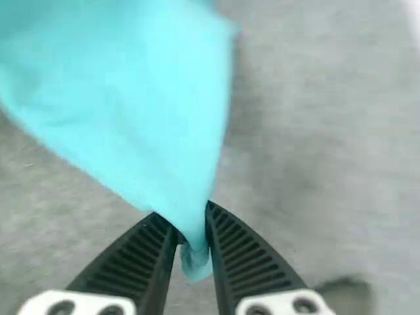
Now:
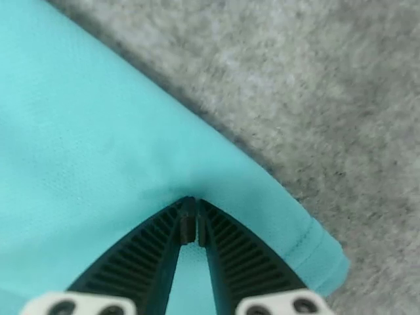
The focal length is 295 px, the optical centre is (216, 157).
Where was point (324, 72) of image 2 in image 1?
[297, 124]
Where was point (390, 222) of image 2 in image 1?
[309, 193]
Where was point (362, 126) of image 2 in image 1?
[306, 149]
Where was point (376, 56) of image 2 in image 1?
[315, 124]
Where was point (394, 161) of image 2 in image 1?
[315, 166]
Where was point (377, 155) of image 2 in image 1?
[309, 162]
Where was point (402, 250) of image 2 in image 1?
[312, 208]
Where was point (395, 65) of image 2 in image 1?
[321, 129]
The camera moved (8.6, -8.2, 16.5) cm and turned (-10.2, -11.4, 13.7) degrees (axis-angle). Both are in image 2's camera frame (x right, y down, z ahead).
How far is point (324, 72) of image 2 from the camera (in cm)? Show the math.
Match in image 1: (297, 124)
Lens distortion: small
Without the rotation = (297, 124) rotated by (10.2, 11.4, -13.7) degrees = (351, 36)
Shift in y = 36 − 72 = -36 px
Pixels from centre = 36 − 157 = -121 px
Depth = (focal length × move down − pixels from centre × move ahead) ÷ shift = (295 × (-8.2) − (-121) × 16.5) ÷ (-36) = (-2419 − (-1996.5)) ÷ (-36) = -422.5 ÷ (-36) = 11.7 cm
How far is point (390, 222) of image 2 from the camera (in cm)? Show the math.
Match in image 1: (309, 193)
Lens distortion: small
Without the rotation = (309, 193) rotated by (10.2, 11.4, -13.7) degrees = (379, 109)
Shift in y = 109 − 222 = -113 px
Pixels from centre = 109 − 157 = -48 px
Depth = (focal length × move down − pixels from centre × move ahead) ÷ shift = (295 × (-8.2) − (-48) × 16.5) ÷ (-113) = (-2419 − (-792)) ÷ (-113) = -1627 ÷ (-113) = 14.4 cm
